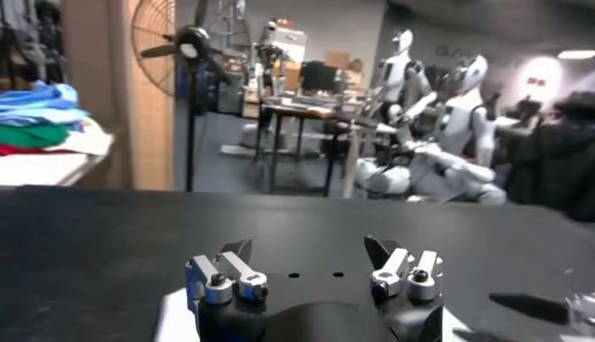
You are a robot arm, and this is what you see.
The spot at pixel [148, 110] lies at roughly 5.7 feet from the camera.
Between the spot at pixel [72, 252] and the spot at pixel [172, 47], the one closer to the camera is the spot at pixel [72, 252].
The nearer to the camera, of the spot at pixel [523, 151] and the spot at pixel [113, 52], is the spot at pixel [113, 52].
The depth of the spot at pixel [288, 229] is 1.7 feet.
